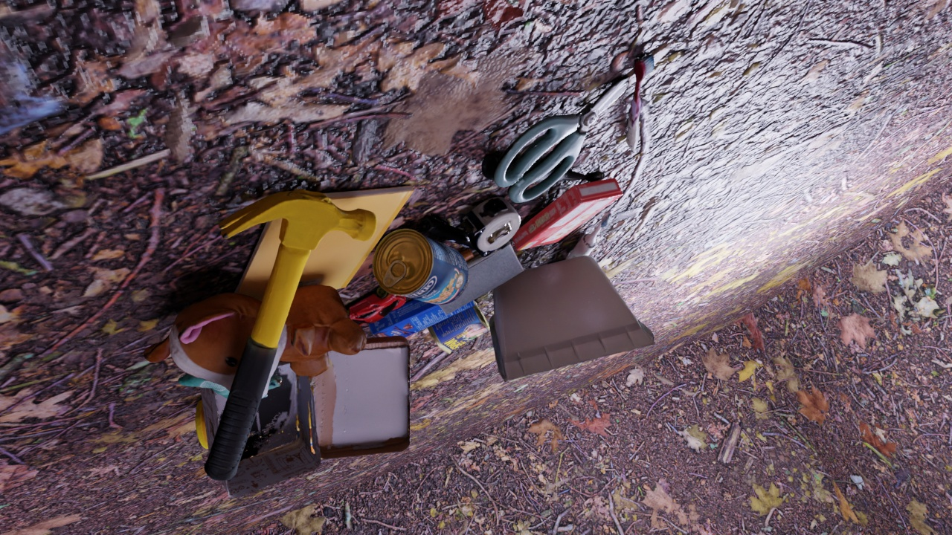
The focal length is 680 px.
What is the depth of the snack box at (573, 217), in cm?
89.2
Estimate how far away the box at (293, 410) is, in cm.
91.2
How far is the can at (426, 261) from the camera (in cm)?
80.5
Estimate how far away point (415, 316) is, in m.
1.02
